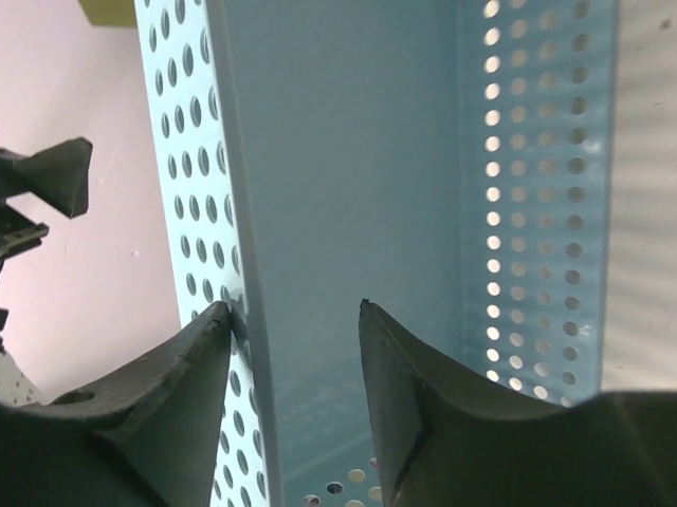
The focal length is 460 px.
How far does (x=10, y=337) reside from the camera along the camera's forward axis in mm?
721

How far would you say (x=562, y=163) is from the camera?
0.735ft

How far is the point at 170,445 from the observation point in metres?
0.074

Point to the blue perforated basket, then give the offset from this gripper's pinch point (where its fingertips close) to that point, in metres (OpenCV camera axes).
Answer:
[349, 136], offset (0.019, -0.072, 0.062)

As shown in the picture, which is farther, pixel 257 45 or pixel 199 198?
pixel 257 45

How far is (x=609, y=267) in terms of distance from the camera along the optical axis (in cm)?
23.5

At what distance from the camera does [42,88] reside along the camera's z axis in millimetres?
686

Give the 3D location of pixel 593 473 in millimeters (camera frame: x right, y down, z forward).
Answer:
(21, 18, 38)

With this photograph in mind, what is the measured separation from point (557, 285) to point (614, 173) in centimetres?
5.9

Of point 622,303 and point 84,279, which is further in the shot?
point 84,279

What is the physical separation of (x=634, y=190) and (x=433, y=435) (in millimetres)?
202

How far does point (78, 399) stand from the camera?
0.217 ft

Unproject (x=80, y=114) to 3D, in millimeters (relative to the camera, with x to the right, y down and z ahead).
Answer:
(-429, -232, 713)

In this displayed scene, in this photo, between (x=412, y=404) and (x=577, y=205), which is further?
(x=577, y=205)

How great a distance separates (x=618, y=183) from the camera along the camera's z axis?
0.224 metres

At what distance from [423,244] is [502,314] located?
0.060 metres

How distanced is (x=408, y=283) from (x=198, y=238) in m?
0.131

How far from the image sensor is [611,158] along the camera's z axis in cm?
21.4
